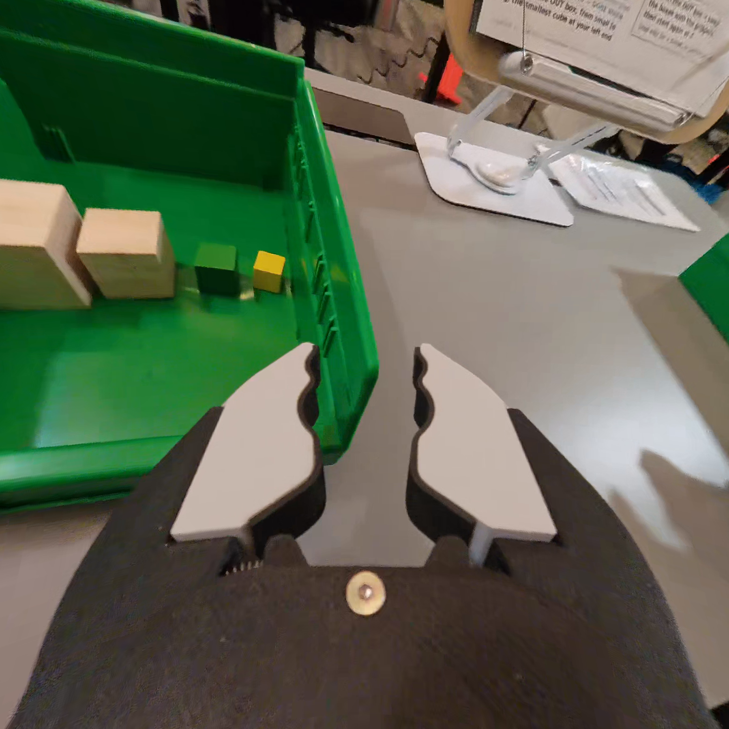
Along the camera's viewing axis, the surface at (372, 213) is 36cm out.
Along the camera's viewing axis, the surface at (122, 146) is 28cm out.
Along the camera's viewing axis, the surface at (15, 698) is 13cm out.
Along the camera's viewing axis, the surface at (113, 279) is 21cm out.
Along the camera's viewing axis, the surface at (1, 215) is 17cm out.
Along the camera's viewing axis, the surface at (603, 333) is 35cm out.
